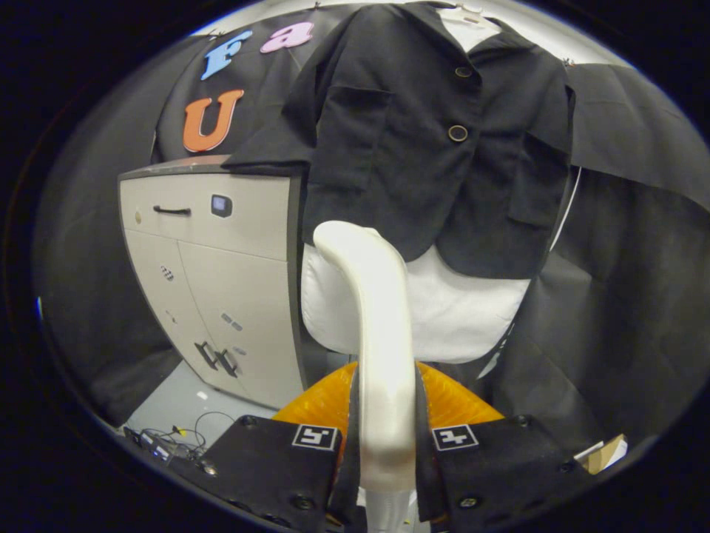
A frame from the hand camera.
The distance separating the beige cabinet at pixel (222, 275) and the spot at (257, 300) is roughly 9 centimeters.
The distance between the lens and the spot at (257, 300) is 42 centimeters.
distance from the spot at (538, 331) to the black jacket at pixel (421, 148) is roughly 91 centimeters
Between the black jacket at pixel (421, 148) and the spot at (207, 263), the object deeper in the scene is the spot at (207, 263).
